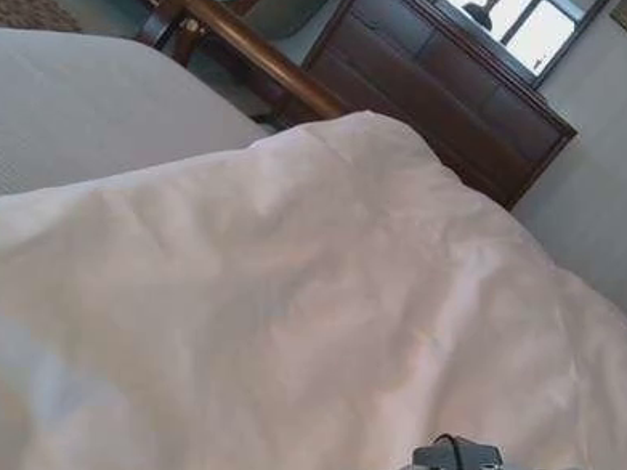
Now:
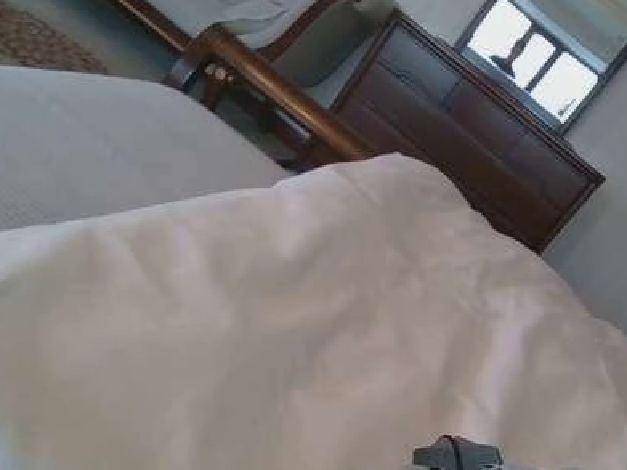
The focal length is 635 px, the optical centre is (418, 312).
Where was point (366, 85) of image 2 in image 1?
[340, 37]
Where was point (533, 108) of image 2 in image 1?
[507, 60]
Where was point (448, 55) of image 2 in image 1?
[421, 6]
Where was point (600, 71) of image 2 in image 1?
[577, 21]
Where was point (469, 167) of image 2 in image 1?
[443, 121]
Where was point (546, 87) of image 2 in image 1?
[523, 36]
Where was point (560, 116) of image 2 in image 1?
[535, 68]
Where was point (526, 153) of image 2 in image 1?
[500, 106]
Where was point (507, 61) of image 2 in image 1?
[484, 10]
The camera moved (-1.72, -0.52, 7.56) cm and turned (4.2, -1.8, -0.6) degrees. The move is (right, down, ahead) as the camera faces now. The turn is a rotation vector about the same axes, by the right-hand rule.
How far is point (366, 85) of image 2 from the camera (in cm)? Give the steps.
In image 1: (340, 37)
Lens distortion: small
With the camera's turn undone = (340, 37) rotated by (-4.2, 1.8, 0.6) degrees = (365, 91)
Shift in y = 91 - 85 = 6 px, too small to triangulate
Depth by eye ≈ 275.4 cm
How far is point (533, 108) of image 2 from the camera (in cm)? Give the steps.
In image 1: (507, 60)
Lens distortion: small
With the camera's turn undone = (507, 60) rotated by (-4.2, 1.8, 0.6) degrees = (527, 112)
Shift in x = 527 - 533 = -6 px, too small to triangulate
Depth by eye ≈ 311.7 cm
